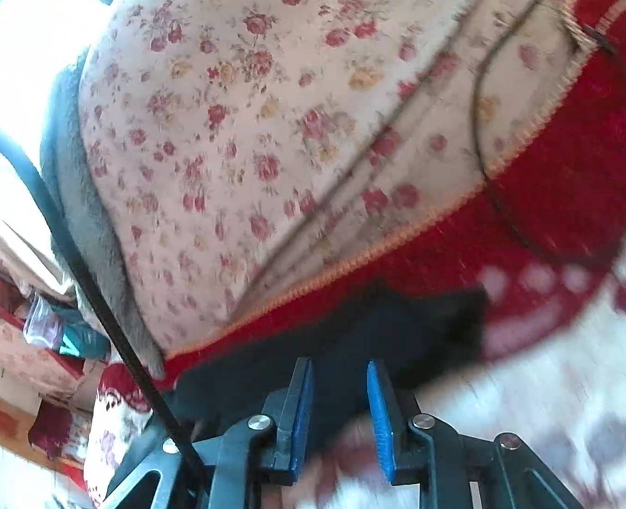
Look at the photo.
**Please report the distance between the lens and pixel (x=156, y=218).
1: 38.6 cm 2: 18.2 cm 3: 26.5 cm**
1

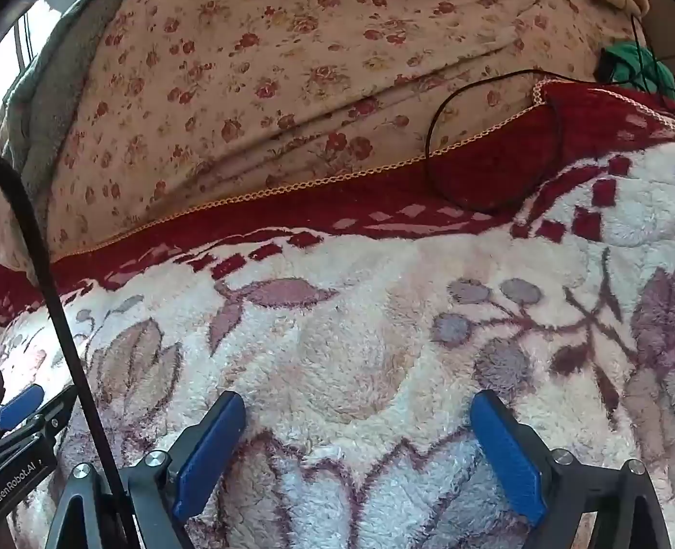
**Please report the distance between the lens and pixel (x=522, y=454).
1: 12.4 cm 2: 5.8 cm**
2

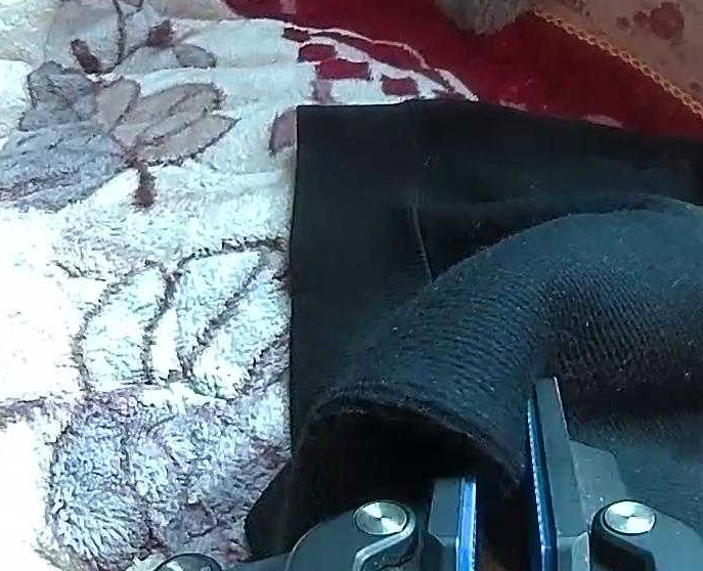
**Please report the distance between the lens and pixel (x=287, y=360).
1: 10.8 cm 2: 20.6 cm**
2

